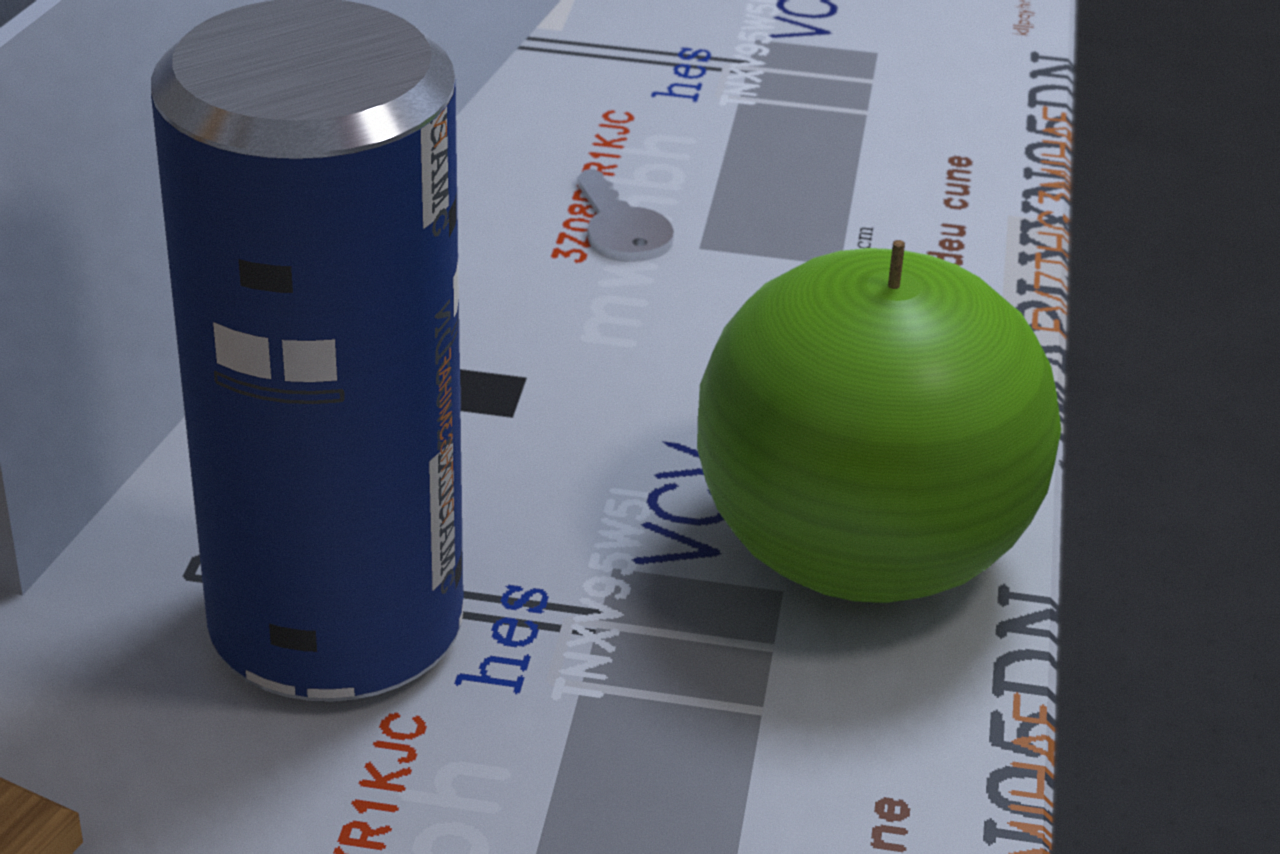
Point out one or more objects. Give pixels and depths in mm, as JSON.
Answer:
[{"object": "can", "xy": [318, 339], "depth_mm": 405}]

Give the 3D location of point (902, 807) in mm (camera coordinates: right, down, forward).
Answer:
(51, 74, 445)

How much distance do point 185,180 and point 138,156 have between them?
0.326 feet

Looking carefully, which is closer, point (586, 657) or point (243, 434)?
point (243, 434)

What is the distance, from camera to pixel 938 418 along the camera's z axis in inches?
17.66

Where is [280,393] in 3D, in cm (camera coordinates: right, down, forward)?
(-6.5, -0.6, 41.2)

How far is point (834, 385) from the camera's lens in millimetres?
451

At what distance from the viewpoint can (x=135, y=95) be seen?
0.48 metres

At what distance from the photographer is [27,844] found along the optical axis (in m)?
0.41

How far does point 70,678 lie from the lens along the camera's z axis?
0.47 meters

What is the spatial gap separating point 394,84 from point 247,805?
143 millimetres

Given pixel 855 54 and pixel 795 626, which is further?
pixel 855 54

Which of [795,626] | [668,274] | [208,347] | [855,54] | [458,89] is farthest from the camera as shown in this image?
[855,54]

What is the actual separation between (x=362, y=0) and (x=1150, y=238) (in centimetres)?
127.8

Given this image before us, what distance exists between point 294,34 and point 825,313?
0.12 metres

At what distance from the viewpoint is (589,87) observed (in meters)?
0.67

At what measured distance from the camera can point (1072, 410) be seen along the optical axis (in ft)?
5.20

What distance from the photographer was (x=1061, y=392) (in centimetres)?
55.9
